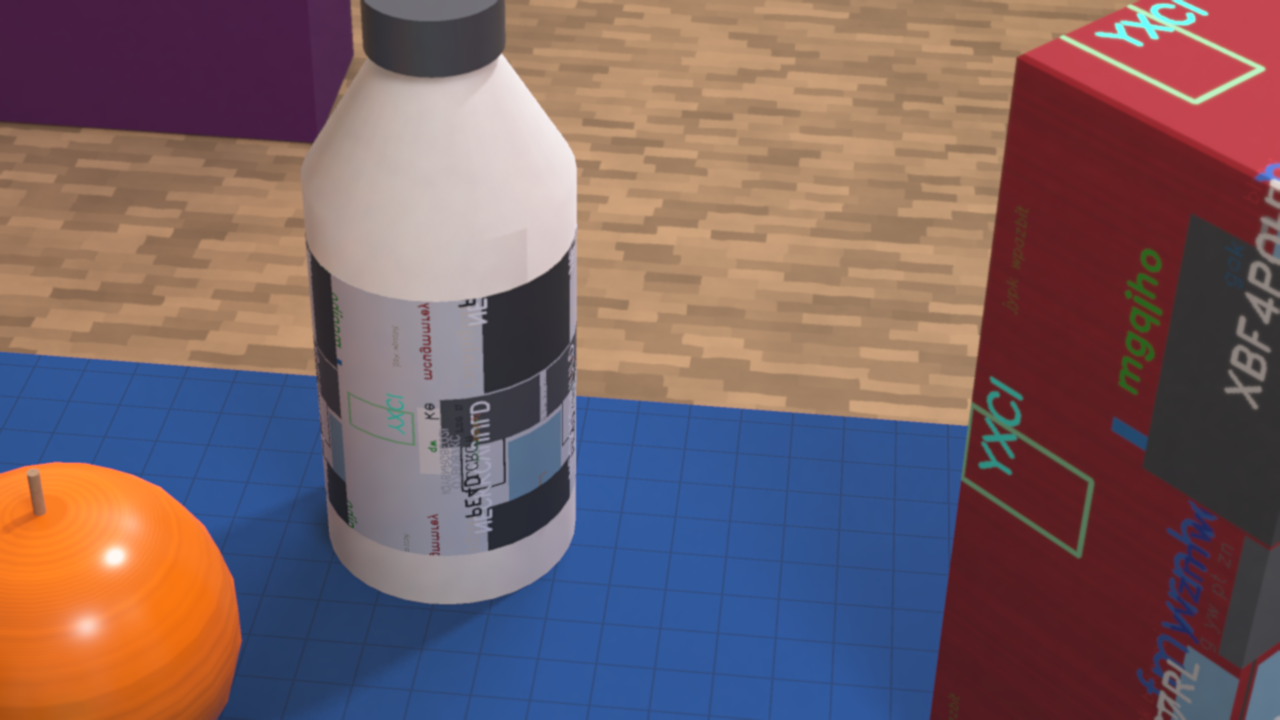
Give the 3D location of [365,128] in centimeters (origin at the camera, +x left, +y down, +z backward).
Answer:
(5.7, -4.8, -48.2)

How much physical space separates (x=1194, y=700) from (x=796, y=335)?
1332 millimetres

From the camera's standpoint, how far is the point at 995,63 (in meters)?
2.099

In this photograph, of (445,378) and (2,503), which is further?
(445,378)

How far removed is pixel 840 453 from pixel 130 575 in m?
0.202

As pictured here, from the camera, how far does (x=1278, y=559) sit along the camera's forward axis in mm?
399

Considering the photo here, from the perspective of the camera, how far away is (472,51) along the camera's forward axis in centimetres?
47.3

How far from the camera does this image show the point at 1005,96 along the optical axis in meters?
2.051

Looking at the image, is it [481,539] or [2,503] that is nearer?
[2,503]

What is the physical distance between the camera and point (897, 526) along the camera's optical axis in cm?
56.5

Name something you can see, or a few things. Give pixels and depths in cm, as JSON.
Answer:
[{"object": "bottle", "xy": [443, 310], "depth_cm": 49.0}]

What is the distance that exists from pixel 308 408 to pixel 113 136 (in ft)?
4.696

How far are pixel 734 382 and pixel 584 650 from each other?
1181mm

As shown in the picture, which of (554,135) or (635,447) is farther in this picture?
(635,447)

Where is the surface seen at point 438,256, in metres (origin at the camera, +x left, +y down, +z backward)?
(0.042, -0.022, -0.481)

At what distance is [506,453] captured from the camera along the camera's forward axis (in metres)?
0.518

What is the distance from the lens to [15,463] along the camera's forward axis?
578 millimetres

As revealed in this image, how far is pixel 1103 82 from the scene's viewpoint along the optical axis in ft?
1.274
